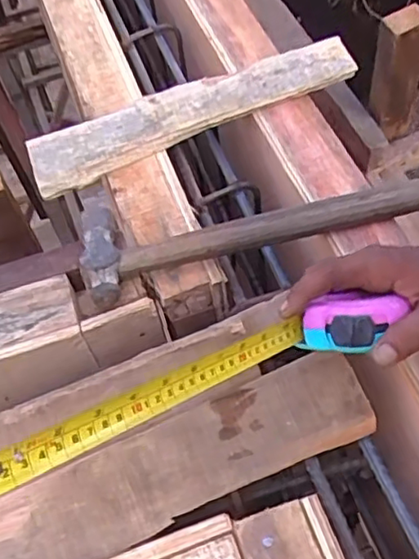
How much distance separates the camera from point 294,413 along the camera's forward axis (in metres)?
0.50

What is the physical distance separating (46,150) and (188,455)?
0.34 meters

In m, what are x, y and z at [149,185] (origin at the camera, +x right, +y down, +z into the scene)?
(-0.060, -0.094, 0.632)

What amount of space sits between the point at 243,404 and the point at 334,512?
0.11m

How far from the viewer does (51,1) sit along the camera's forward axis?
2.641 feet

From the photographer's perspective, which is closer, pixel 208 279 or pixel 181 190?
pixel 208 279

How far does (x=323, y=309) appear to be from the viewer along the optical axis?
1.479 ft

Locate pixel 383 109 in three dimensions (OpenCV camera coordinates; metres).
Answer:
(0.297, -0.290, 1.070)

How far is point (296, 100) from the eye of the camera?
0.67 meters

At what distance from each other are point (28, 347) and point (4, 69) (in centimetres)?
178.6

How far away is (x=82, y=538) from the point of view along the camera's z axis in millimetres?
476

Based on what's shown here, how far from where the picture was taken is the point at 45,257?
0.58 meters

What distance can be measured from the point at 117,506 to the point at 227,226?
24.8 centimetres

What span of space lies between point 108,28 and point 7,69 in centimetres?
145.4

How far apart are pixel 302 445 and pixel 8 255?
2.280 ft

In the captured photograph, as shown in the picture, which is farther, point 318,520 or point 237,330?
point 237,330

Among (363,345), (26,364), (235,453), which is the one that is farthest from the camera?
(26,364)

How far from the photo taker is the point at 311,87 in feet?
2.17

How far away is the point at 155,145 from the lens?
2.115 feet

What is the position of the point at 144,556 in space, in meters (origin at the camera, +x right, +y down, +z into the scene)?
(-0.047, 0.201, 0.454)

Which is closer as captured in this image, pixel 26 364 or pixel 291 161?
pixel 26 364

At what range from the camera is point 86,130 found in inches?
25.76

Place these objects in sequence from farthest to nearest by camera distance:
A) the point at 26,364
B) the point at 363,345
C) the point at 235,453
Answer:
1. the point at 26,364
2. the point at 235,453
3. the point at 363,345
